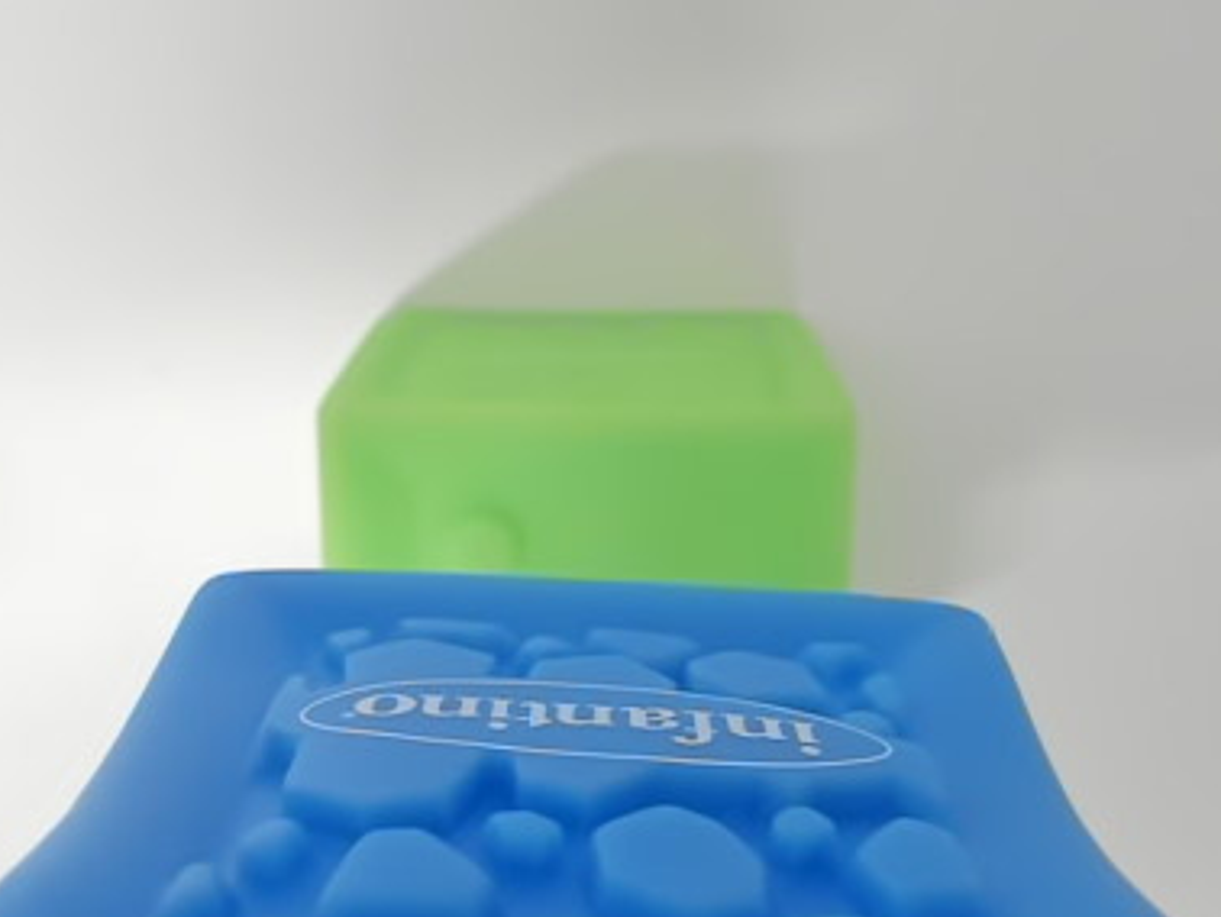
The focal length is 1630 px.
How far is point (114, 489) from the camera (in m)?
0.22
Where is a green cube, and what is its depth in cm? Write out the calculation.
Location: (541, 443)
Opposite edges: (321, 445), (854, 451)
Apparent size = √((854 − 321)² + (451 − 445)²) = 533 px
Actual size ≈ 5.3 cm
Depth = focal length × actual size / apparent size = 1630 × 5.3 / 533 = 16.2 cm
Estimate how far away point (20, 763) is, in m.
0.23
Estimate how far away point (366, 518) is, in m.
0.16
